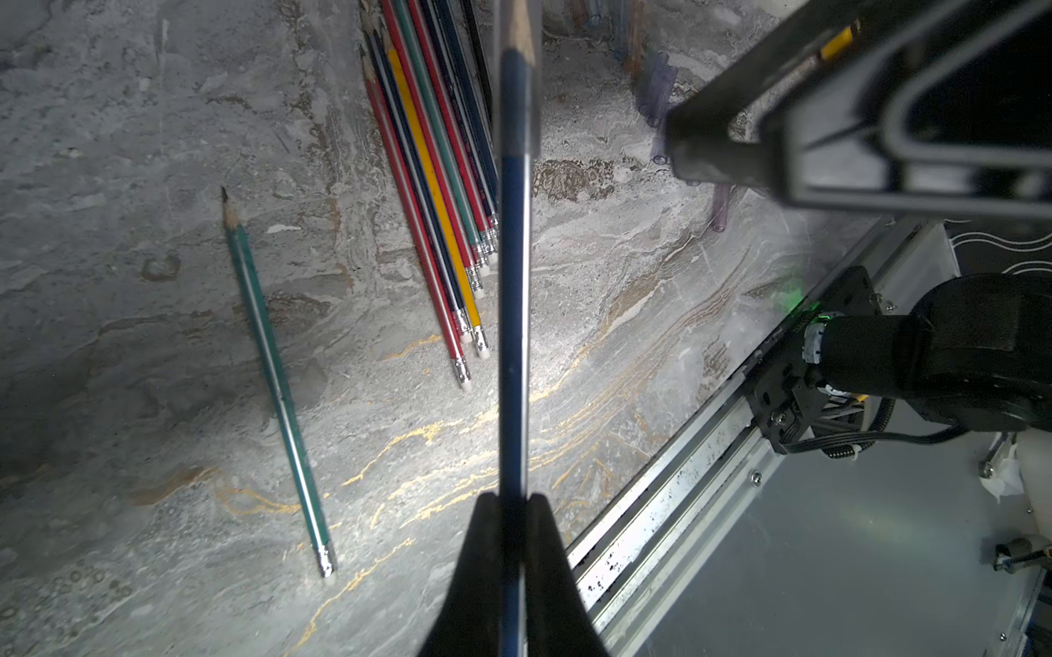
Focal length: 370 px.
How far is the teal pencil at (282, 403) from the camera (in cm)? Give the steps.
True span ≈ 18.6 cm
Edges: (223, 188), (330, 575)
Span in the image = sqrt((330 - 223)^2 + (575 - 188)^2) = 402 px
Depth = focal length * true span / span in the image = 370 * 18.6 / 402 = 17.1 cm
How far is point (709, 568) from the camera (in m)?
0.280
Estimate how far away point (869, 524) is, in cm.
36.0
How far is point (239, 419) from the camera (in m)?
0.174
